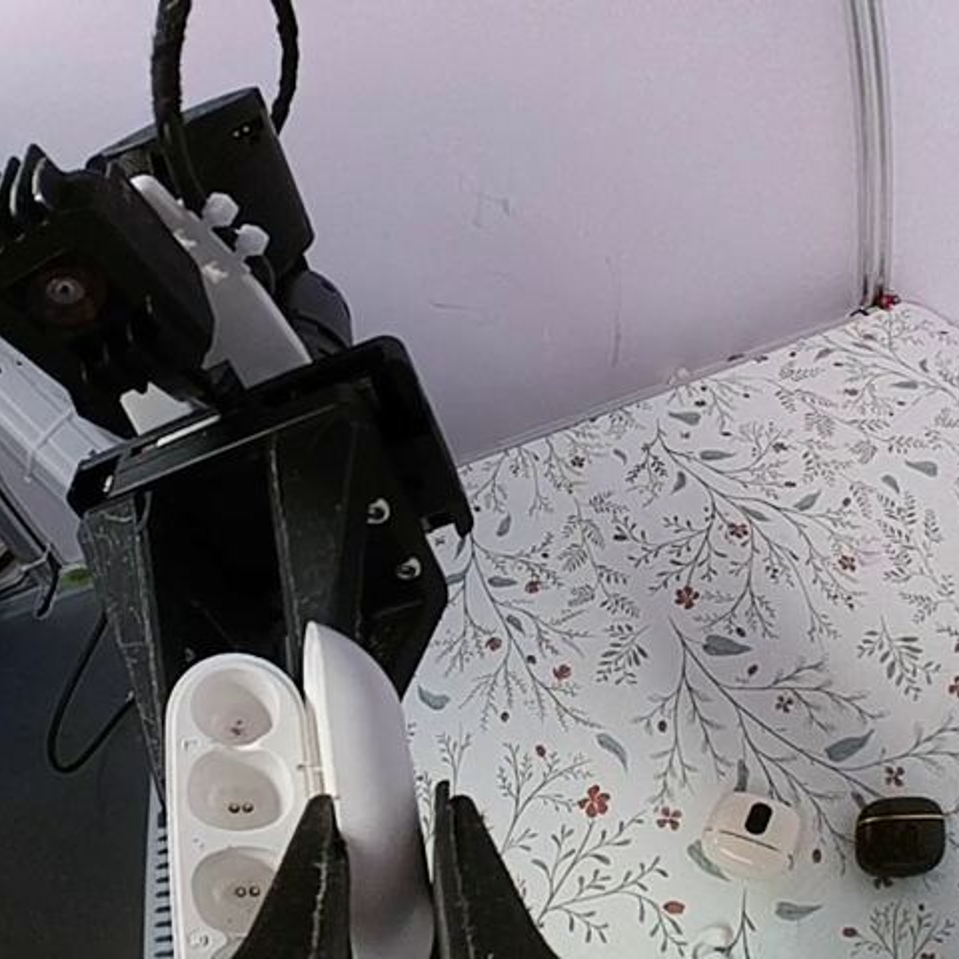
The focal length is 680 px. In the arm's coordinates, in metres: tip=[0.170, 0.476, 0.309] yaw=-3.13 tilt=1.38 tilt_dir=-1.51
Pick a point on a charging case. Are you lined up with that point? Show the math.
Charging case: at (250, 748)
Going straight down, the gripper lands at: (393, 824)
Gap right in the picture ≈ -0.018 m
Gap up in the picture ≈ 0.009 m
Picture right, in the arm's axes = (cos(yaw), sin(yaw)) = (cos(-3.13), sin(-3.13)) = (-1.000, -0.012)
Picture up, in the arm's axes = (-sin(yaw), cos(yaw)) = (0.012, -1.000)
Move = gap right * picture right + gap up * picture up = -0.018 * (-1.000, -0.012) + 0.009 * (0.012, -1.000) = (0.018, -0.009) m
Target = tip + move = (0.170, 0.476) + (0.018, -0.009) = (0.188, 0.467) m
Length of the move = sqrt(0.018^2 + (-0.009)^2) = 0.02012 m
Lined up (within 0.02 m)? 0.02012 >= 0.02, so no
